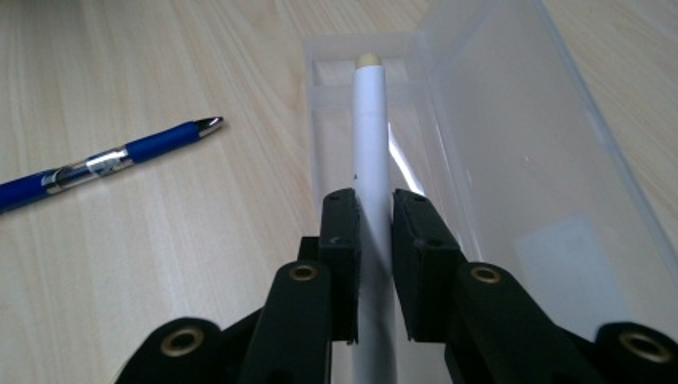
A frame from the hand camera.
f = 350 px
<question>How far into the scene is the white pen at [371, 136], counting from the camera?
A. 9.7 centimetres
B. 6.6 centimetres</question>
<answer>A</answer>
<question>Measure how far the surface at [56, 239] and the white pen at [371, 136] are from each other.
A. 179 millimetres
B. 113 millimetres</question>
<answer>A</answer>
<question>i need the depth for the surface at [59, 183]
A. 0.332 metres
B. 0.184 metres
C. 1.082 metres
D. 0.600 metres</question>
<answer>B</answer>
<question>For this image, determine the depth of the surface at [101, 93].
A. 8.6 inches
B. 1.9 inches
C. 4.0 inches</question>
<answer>A</answer>
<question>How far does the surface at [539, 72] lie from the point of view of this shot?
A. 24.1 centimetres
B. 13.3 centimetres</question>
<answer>B</answer>
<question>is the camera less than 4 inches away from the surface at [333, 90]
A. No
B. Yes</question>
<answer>A</answer>
